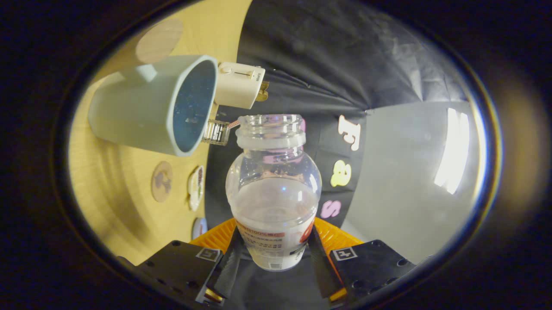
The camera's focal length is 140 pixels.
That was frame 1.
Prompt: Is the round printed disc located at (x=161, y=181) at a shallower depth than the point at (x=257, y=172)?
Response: no

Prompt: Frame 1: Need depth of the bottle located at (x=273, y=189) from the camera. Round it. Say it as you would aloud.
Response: eight centimetres

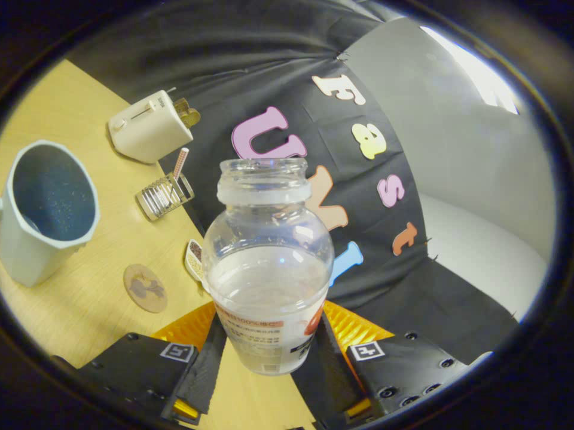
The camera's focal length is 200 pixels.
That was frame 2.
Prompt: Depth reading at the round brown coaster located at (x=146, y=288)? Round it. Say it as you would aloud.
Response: eighteen centimetres

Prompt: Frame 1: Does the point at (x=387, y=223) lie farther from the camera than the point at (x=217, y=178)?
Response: yes

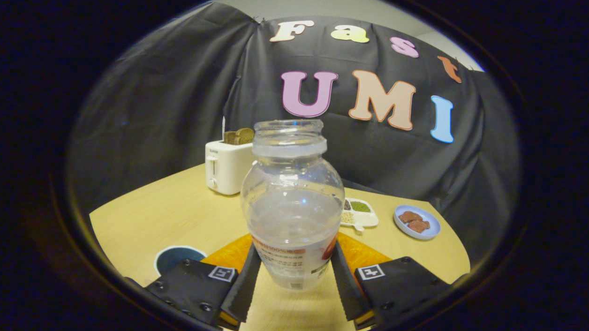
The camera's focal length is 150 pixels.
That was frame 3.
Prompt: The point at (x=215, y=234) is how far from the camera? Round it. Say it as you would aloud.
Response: twenty-six centimetres

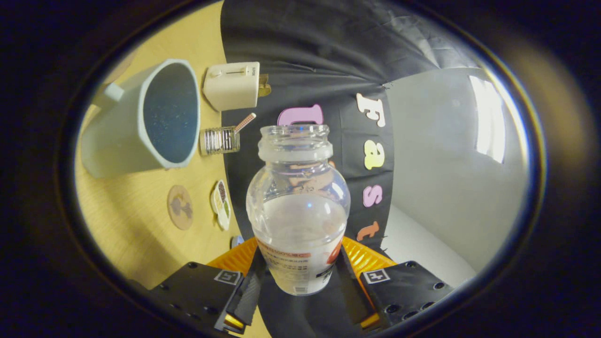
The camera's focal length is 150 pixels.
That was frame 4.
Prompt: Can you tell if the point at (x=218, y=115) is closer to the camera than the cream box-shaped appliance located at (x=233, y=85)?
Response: no

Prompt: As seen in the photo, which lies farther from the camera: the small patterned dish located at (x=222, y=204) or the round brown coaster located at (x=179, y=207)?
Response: the small patterned dish

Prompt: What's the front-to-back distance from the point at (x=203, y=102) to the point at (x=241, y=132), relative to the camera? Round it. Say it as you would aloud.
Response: forty-three centimetres

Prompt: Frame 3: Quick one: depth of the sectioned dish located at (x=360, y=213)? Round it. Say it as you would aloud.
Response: thirty-seven centimetres

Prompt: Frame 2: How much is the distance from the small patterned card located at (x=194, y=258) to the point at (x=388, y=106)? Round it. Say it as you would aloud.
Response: one hundred fifty-three centimetres

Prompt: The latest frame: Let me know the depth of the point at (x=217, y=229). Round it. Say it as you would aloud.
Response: thirty-two centimetres

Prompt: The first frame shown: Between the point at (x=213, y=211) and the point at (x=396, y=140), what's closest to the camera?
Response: the point at (x=213, y=211)

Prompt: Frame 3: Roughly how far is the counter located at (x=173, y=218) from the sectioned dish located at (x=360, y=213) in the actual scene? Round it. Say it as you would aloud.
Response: forty-nine centimetres

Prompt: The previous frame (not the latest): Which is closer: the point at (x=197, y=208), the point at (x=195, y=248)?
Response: the point at (x=195, y=248)

